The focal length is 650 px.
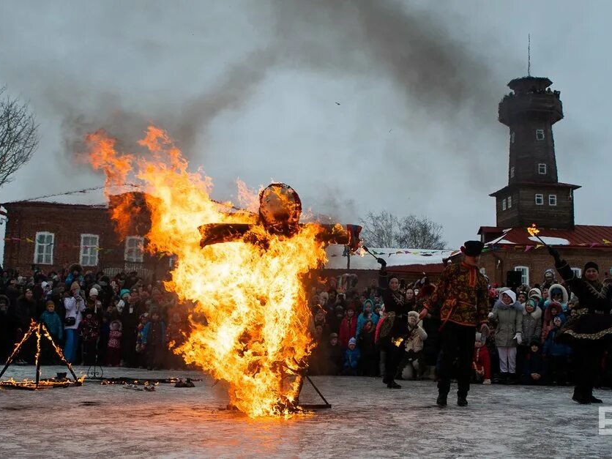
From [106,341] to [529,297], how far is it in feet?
33.0

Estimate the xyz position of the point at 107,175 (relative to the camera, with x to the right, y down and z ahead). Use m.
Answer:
(-2.71, -0.74, 8.96)

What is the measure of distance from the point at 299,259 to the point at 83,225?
3387 centimetres

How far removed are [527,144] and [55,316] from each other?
44461 mm

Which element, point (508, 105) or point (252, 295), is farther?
point (508, 105)

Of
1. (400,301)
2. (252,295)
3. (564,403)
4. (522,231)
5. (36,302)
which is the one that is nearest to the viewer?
(252,295)

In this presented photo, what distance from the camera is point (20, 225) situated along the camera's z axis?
3715cm

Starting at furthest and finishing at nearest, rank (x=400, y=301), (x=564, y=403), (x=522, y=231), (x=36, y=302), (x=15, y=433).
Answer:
(x=522, y=231) → (x=36, y=302) → (x=400, y=301) → (x=564, y=403) → (x=15, y=433)

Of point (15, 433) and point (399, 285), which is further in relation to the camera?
point (399, 285)

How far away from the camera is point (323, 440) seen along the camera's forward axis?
528 cm

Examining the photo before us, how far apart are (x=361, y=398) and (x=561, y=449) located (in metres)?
4.14

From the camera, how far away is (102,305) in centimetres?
1702

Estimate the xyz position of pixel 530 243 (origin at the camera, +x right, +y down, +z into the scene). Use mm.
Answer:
(14818, 921, 42882)

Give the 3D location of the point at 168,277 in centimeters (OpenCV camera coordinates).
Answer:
(-498, 175, 2375)

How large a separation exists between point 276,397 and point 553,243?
41.5 meters

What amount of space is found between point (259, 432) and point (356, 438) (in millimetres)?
855

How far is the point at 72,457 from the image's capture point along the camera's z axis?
4500mm

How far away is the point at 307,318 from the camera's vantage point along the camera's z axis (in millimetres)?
7122

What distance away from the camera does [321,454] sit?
469 cm

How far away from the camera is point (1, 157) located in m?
26.3

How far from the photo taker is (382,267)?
1016 centimetres

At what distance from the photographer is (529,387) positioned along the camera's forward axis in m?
11.7

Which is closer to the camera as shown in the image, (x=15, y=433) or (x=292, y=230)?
(x=15, y=433)
